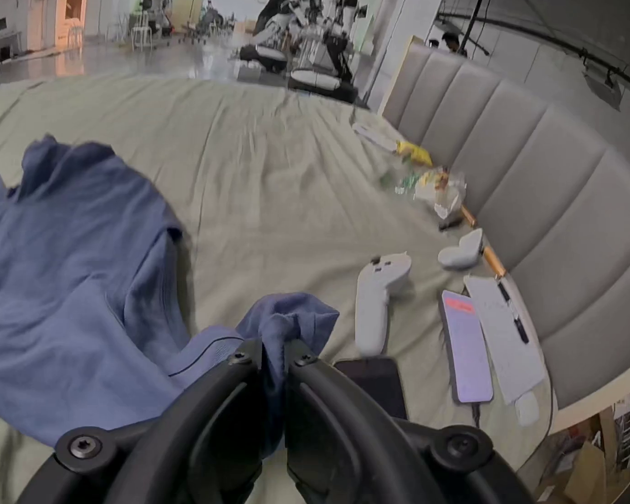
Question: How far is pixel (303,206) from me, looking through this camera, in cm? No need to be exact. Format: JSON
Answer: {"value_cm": 38}

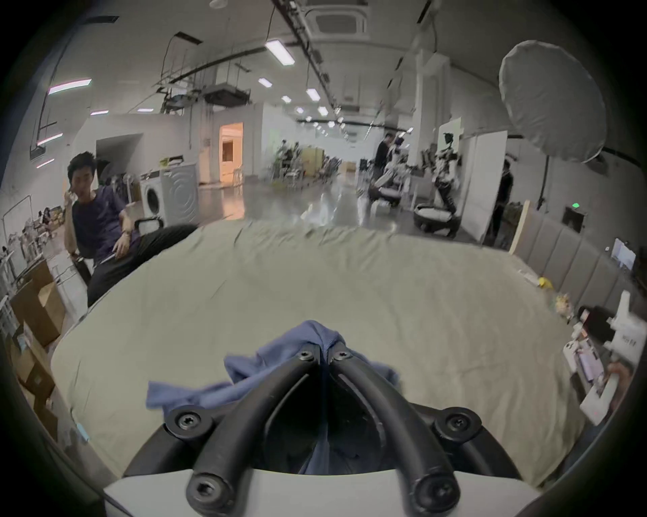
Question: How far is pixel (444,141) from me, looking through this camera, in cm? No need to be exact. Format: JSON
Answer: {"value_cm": 204}

